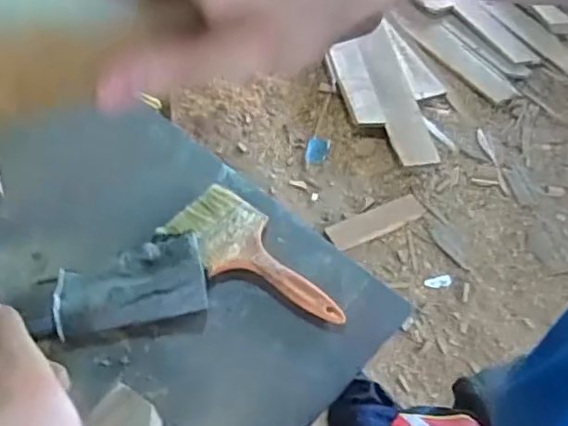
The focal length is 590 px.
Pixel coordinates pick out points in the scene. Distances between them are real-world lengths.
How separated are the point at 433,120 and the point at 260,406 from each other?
153.4cm

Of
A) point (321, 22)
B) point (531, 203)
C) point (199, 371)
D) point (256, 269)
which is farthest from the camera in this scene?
point (531, 203)

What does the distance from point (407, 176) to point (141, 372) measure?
134.3 cm

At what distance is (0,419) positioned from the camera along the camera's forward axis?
0.824 ft

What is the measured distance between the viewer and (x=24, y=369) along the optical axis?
0.27m

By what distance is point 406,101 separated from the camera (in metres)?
1.84

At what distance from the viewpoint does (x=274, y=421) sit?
0.47m

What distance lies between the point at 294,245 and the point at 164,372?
176 mm

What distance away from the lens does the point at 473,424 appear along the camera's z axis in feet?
1.50

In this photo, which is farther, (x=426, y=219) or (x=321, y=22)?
(x=426, y=219)

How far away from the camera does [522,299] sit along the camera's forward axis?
146.2 cm

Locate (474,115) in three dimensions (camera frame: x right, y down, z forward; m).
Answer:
(0.618, -0.316, 1.895)

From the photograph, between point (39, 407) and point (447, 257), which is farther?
point (447, 257)

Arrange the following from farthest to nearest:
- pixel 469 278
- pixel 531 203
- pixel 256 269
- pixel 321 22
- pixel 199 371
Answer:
pixel 531 203, pixel 469 278, pixel 256 269, pixel 199 371, pixel 321 22

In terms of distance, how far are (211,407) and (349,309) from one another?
0.497 ft

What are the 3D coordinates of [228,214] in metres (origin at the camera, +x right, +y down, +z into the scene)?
(-0.055, 0.001, 0.577)

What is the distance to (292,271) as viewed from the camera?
54.5 centimetres

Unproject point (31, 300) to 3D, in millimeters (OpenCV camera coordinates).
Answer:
(-223, 77, 516)

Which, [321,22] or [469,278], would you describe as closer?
[321,22]

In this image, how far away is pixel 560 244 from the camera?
1600 mm

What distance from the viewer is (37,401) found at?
263 millimetres

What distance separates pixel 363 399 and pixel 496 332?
994 millimetres

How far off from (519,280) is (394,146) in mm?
527
